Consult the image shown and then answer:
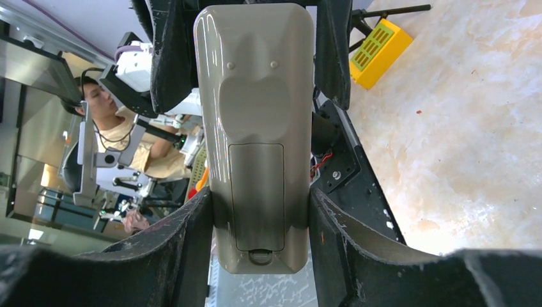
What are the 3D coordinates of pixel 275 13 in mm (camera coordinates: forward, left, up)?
(106, -2, 55)

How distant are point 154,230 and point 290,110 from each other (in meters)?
0.07

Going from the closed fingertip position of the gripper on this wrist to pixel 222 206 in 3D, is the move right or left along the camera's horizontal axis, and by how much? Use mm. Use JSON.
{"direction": "left", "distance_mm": 19}

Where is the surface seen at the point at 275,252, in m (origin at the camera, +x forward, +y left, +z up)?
(0.137, -0.002, -0.048)

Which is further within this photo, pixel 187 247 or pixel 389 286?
pixel 187 247

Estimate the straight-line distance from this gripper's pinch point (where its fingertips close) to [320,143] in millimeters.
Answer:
331

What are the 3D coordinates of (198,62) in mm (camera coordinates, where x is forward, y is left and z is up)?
(115, 30, 39)

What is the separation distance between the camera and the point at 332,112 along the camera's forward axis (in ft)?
1.71

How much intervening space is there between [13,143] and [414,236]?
430.4 cm

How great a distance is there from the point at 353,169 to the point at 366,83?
152 millimetres

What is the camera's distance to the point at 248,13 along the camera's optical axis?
10.6 cm

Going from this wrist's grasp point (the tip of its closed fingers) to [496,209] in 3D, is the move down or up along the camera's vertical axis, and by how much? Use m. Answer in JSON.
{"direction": "down", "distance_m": 0.028}

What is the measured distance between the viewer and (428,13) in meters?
0.41

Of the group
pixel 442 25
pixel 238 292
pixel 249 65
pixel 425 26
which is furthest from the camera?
pixel 238 292

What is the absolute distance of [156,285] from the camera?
0.06m

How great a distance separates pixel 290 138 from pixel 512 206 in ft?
0.77

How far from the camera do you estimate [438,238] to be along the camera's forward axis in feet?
0.90

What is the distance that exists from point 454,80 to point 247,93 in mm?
324

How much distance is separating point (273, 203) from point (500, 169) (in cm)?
24.5

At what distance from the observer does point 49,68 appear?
0.66 m

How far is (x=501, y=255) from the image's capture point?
0.111 feet

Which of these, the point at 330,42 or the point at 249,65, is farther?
the point at 330,42

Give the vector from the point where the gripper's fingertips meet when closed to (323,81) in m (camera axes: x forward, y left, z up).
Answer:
(0.003, -0.032, 0.061)

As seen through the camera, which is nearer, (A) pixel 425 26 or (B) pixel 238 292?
(A) pixel 425 26

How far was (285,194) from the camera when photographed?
0.13 meters

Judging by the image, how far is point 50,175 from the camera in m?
3.46

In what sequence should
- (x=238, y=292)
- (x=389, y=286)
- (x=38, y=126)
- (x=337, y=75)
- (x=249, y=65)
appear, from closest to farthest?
(x=389, y=286) < (x=249, y=65) < (x=337, y=75) < (x=238, y=292) < (x=38, y=126)
